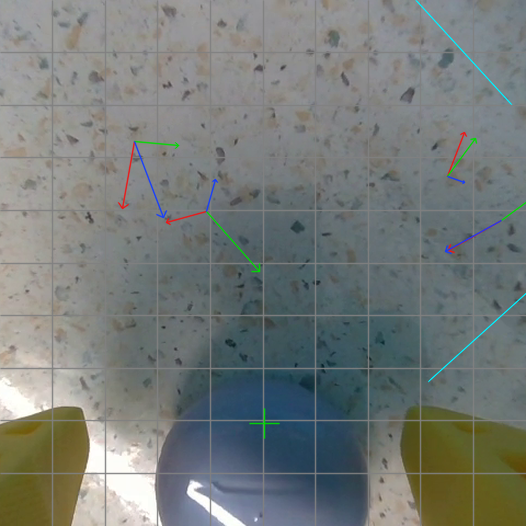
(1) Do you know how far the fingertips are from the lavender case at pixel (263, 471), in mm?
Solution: about 10 mm
